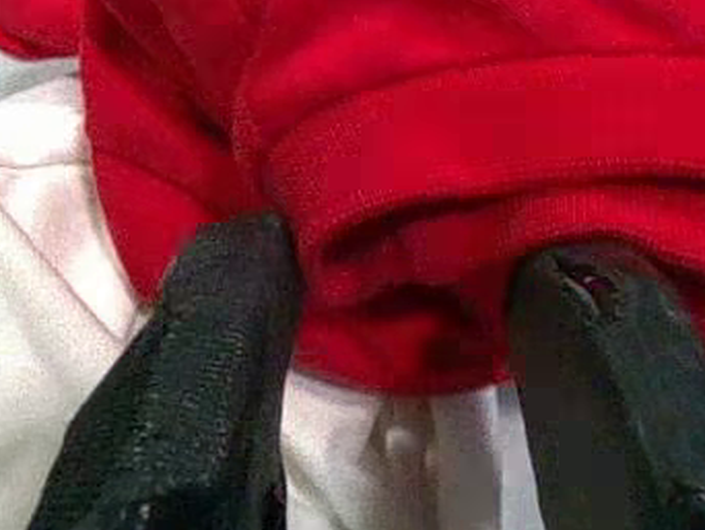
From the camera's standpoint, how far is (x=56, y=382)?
0.12m

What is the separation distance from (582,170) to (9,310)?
0.08 meters

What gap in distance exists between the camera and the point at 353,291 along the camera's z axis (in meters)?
0.11

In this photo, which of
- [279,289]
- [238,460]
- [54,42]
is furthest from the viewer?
[54,42]

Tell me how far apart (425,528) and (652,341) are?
64 millimetres

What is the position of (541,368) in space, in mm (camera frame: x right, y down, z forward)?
(19, 10, 86)

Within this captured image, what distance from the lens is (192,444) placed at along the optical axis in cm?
6.2

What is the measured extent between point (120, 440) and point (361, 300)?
0.05 m

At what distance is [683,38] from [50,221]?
0.10 meters

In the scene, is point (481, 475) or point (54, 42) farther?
point (54, 42)

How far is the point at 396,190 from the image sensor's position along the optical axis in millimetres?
95

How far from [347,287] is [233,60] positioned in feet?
0.12

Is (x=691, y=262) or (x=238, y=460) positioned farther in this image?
(x=691, y=262)

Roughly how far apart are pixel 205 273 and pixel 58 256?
6.5cm

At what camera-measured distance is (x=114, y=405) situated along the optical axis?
0.07 metres

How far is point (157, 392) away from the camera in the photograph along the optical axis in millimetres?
66

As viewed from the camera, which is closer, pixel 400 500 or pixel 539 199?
pixel 539 199

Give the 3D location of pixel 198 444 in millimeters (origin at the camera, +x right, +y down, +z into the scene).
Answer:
(-11, 13, 62)

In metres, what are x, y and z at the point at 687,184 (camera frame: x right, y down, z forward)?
(0.038, -0.009, 0.095)

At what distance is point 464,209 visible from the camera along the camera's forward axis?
0.10m

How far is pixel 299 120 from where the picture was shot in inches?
4.10

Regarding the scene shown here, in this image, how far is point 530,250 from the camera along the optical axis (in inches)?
3.56

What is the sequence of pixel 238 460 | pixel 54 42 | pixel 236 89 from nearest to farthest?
pixel 238 460 < pixel 236 89 < pixel 54 42
